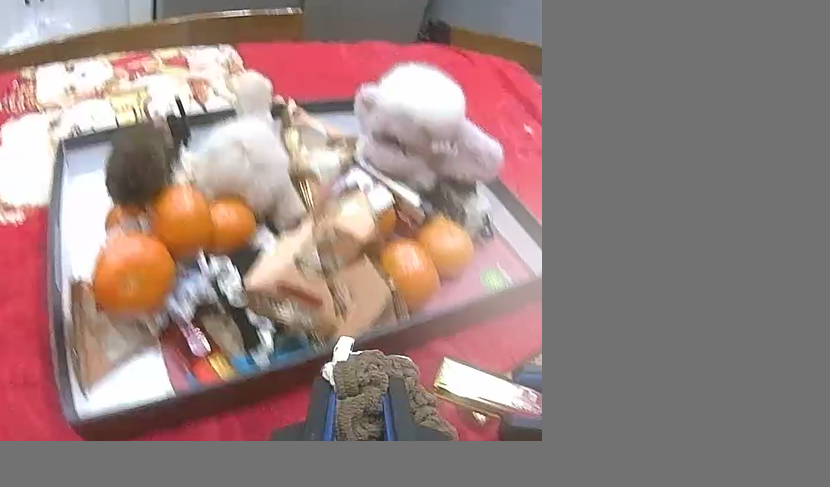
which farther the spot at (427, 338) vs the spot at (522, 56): The spot at (522, 56)
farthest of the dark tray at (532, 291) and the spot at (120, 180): The dark tray at (532, 291)
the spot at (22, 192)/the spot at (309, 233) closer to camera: The spot at (309, 233)
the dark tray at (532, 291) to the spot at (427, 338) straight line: 3.4 inches
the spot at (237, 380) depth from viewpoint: 7.1 inches
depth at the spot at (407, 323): 8.0 inches
